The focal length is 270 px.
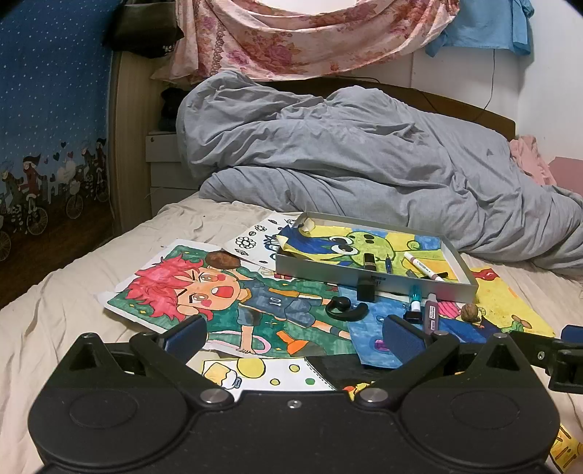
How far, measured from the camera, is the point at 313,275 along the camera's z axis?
43.2 cm

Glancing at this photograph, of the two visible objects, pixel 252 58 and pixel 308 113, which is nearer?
pixel 308 113

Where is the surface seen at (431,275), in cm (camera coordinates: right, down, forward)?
(23.7, 4.3, 42.9)

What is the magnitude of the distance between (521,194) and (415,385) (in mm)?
727

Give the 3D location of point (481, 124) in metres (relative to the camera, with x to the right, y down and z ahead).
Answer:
(1.011, -0.688, 1.103)

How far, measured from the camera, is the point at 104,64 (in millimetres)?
658

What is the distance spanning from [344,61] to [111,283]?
4.188 ft

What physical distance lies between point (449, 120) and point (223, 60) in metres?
1.038

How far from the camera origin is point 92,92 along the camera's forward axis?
0.661 m

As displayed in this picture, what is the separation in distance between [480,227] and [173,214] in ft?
2.507

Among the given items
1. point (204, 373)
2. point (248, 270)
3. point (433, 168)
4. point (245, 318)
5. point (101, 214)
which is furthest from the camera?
point (101, 214)

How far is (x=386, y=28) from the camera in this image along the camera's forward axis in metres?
0.938

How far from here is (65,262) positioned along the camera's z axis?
0.708m

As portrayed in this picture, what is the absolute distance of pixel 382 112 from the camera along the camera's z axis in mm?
769

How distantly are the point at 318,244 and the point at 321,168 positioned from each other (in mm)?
244

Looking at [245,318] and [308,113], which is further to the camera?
[308,113]

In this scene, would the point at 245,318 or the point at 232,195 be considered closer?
the point at 245,318

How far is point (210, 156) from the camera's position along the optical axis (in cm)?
78.1

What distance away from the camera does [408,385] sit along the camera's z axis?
0.062m

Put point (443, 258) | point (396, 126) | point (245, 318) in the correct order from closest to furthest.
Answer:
point (245, 318), point (443, 258), point (396, 126)

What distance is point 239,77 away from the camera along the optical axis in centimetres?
81.2

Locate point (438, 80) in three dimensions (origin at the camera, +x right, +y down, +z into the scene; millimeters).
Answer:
(785, -933, 1118)

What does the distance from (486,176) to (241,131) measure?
0.737 meters
